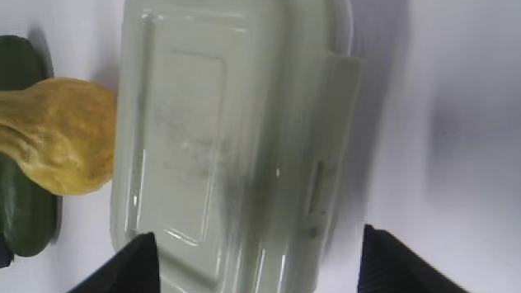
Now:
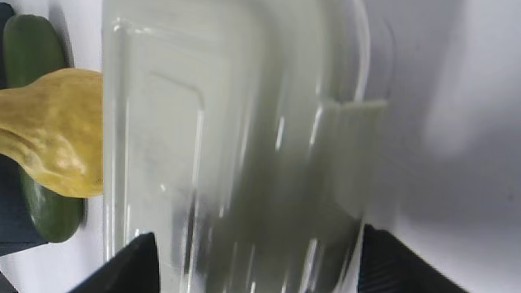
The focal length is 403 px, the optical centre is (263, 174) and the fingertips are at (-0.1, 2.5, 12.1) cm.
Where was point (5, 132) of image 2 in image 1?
[5, 128]
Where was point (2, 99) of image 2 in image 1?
[4, 98]
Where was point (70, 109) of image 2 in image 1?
[67, 109]
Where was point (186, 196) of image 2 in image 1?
[209, 146]
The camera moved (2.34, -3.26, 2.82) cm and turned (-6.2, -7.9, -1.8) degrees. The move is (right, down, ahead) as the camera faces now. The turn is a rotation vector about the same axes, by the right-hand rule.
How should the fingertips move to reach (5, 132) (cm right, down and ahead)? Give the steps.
In image 1: (5, 128)
Lens distortion: small
Without the rotation = (5, 128) rotated by (6.2, 7.9, 1.8) degrees = (76, 81)
Shift in x = 76 - 5 = 71 px
Pixels from centre = 76 - 263 = -187 px
Depth = (focal length · move right - pixels from centre · move ahead) / shift = (403 · 2.34 - (-187) · 2.82) / 71 = (943.02 - (-527.34)) / 71 = 1470.36 / 71 = 20.7 cm
Right of the camera ≈ -13.1 cm
Down from the camera ≈ -2.1 cm
Offset = (right, down, depth) - fingertips = (-13.1, -2.1, 20.7) - (-0.1, 2.5, 12.1) = (-13.0, -4.6, 8.6) cm
Between the fingers? no
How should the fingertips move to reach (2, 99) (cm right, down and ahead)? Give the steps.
In image 1: (4, 98)
Lens distortion: small
Without the rotation = (4, 98) rotated by (6.2, 7.9, 1.8) degrees = (74, 52)
Shift in x = 74 - 2 = 72 px
Pixels from centre = 74 - 263 = -189 px
Depth = (focal length · move right - pixels from centre · move ahead) / shift = (403 · 2.34 - (-189) · 2.82) / 72 = (943.02 - (-532.98)) / 72 = 1476 / 72 = 20.5 cm
Right of the camera = (x - centre x) · depth / focal length = (2 - 263) · 20.5 / 403 = -13.3 cm
Down from the camera = (y - centre y) · depth / focal length = (99 - 174) · 20.5 / 403 = -3.8 cm
Offset = (right, down, depth) - fingertips = (-13.3, -3.8, 20.5) - (-0.1, 2.5, 12.1) = (-13.2, -6.3, 8.4) cm
Between the fingers? no
